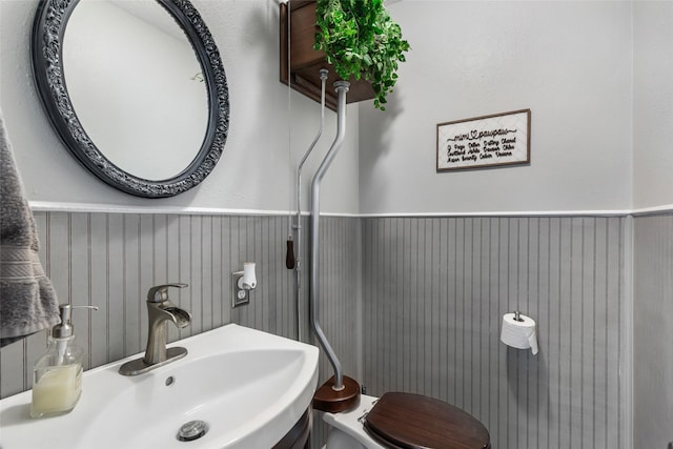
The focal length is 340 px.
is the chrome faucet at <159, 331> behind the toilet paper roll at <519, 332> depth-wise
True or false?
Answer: False
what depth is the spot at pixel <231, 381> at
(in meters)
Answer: Roughly 0.699 m.
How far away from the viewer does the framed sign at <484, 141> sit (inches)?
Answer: It's roughly 46.6 in from the lens.
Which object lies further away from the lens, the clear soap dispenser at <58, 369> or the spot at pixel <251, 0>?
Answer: That would be the spot at pixel <251, 0>.
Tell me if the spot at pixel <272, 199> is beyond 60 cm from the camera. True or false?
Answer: True
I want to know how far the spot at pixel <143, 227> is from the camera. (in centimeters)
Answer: I'd estimate 69.6 cm.
